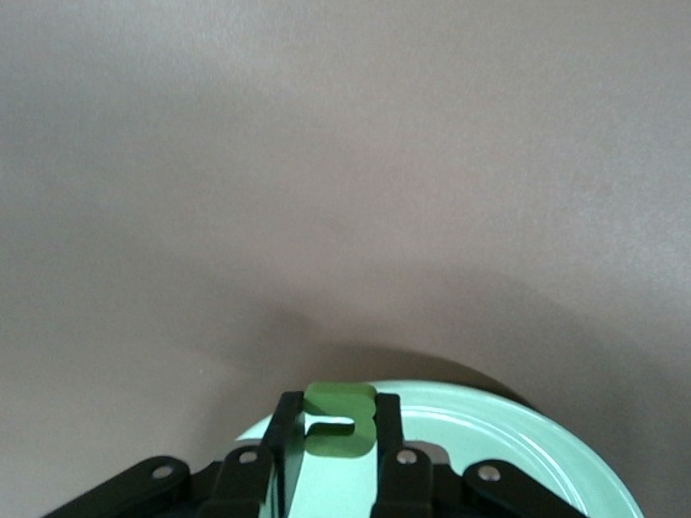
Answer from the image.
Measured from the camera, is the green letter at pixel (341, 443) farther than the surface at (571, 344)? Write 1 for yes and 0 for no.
0
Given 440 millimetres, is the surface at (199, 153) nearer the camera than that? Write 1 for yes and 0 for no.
1
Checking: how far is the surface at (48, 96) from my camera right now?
199 millimetres.
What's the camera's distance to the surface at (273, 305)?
204 millimetres.
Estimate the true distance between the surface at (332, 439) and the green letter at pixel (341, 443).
3 millimetres.
